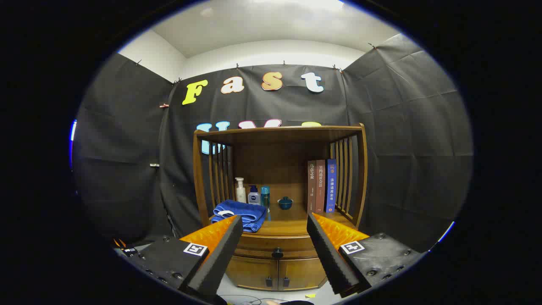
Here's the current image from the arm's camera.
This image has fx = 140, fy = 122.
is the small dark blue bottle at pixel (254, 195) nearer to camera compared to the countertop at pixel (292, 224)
No.
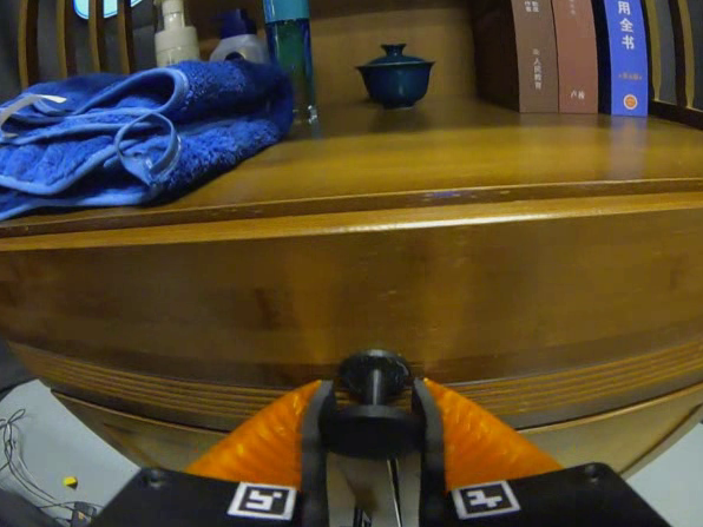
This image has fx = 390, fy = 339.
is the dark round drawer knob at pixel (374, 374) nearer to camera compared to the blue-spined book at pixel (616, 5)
Yes.
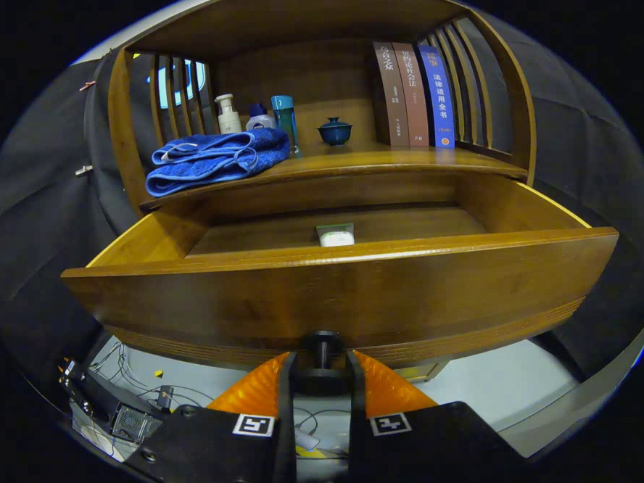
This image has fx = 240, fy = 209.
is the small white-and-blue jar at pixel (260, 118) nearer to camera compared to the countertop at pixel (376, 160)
No.
